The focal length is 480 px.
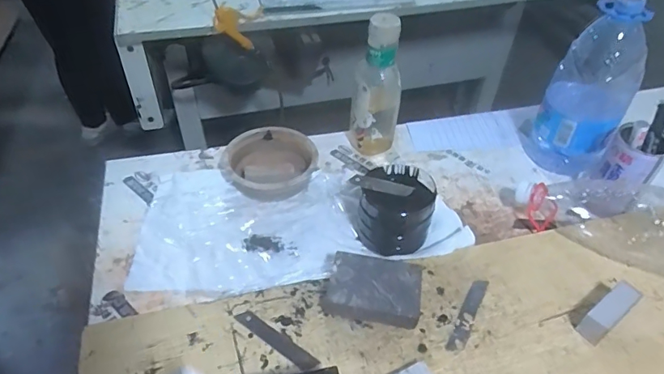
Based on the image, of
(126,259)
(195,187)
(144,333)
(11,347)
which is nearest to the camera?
(144,333)

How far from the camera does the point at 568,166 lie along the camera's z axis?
0.723 m

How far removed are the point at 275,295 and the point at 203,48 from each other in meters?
0.782

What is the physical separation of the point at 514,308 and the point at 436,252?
108 mm

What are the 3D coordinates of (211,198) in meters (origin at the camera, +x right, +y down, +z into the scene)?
(-0.167, 0.016, 0.660)

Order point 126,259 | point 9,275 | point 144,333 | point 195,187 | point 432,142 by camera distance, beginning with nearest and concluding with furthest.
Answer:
1. point 144,333
2. point 126,259
3. point 195,187
4. point 432,142
5. point 9,275

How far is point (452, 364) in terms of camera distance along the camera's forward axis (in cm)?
48.7

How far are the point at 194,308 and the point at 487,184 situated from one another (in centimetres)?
44.1

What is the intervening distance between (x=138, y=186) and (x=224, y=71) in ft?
2.050

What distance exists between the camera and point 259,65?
115.6 cm

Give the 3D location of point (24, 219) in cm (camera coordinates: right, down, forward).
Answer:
(-122.9, 13.1, 190.0)

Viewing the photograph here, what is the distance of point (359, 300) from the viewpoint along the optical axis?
509mm

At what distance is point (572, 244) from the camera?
1.968ft

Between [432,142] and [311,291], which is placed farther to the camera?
[432,142]

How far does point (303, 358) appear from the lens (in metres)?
0.488

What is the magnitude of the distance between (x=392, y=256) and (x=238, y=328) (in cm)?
19.7

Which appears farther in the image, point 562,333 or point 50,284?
point 50,284

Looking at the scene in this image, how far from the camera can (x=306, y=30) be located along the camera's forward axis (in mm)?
1100

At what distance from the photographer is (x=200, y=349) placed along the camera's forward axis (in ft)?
1.613

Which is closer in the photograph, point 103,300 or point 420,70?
point 103,300

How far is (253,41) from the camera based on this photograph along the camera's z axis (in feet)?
3.544

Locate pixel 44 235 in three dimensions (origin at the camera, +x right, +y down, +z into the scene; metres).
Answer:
(-1.115, 0.187, 1.841)

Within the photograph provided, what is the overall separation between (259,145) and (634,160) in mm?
504
